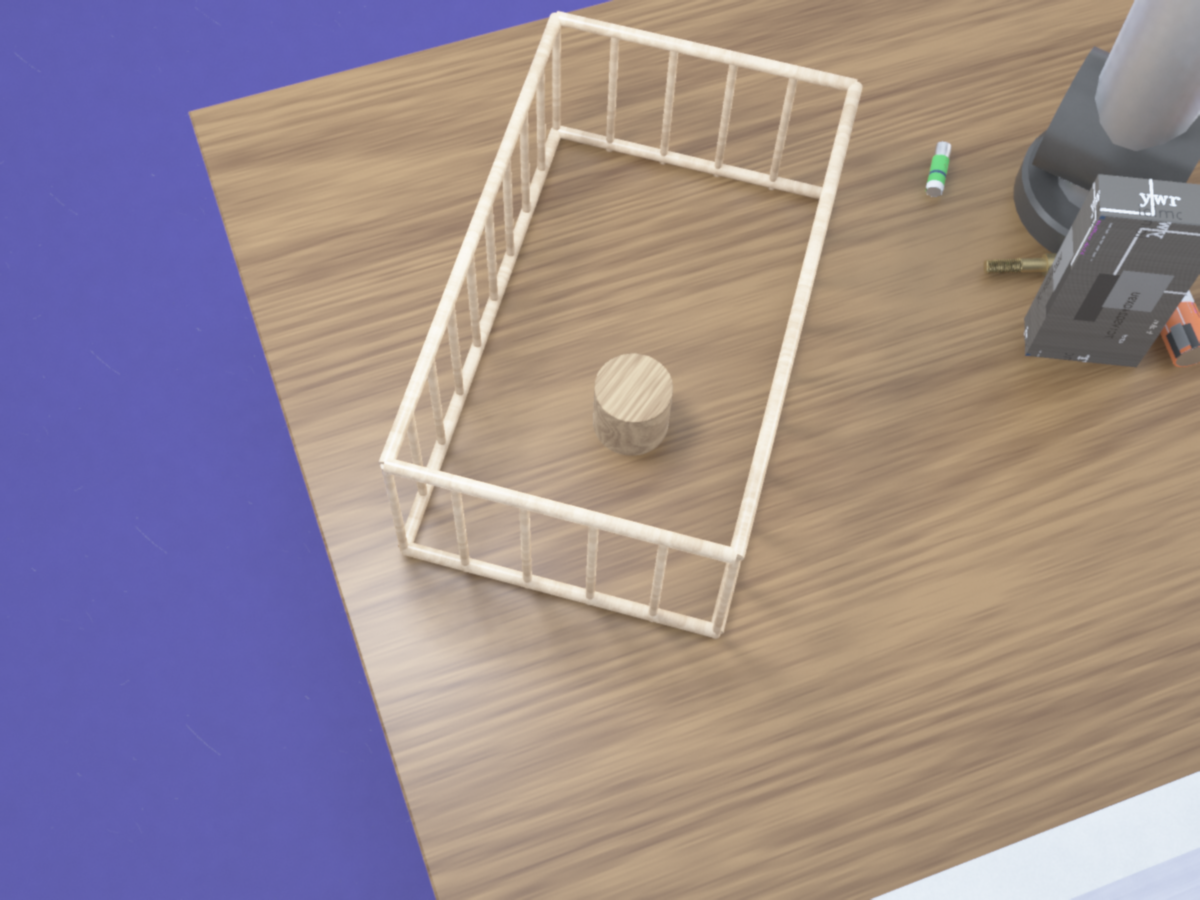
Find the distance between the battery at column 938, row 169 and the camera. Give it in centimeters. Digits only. 129
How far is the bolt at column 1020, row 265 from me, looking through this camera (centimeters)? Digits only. 125
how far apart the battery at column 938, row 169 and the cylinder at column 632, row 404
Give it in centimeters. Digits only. 37
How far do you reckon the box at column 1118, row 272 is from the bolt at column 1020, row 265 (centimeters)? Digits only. 14
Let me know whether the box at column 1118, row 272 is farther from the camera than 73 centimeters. Yep
